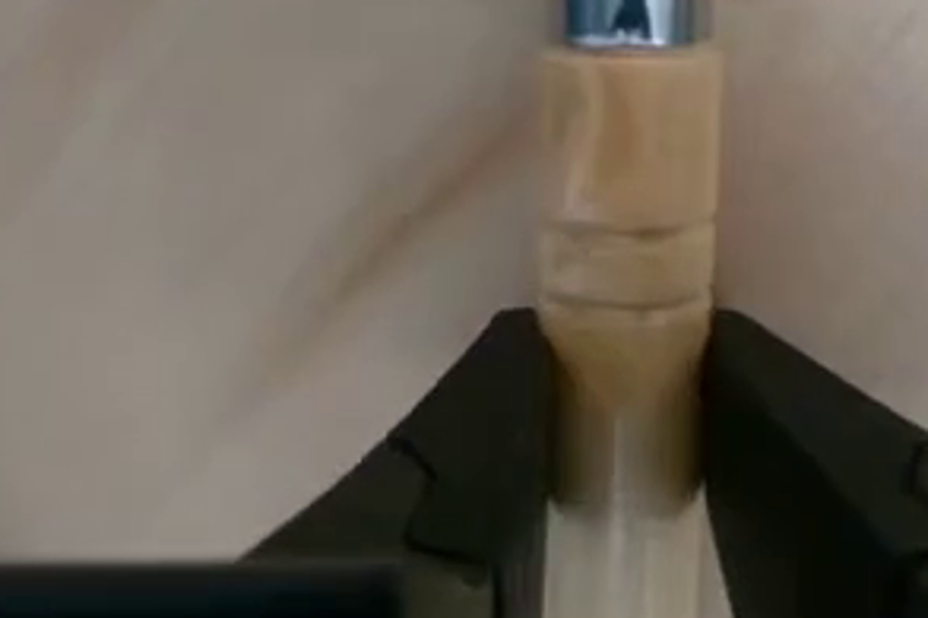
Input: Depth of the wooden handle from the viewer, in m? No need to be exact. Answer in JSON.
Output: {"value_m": 0.09}
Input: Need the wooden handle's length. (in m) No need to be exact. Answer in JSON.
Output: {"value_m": 0.04}
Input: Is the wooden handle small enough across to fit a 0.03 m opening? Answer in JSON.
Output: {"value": true}
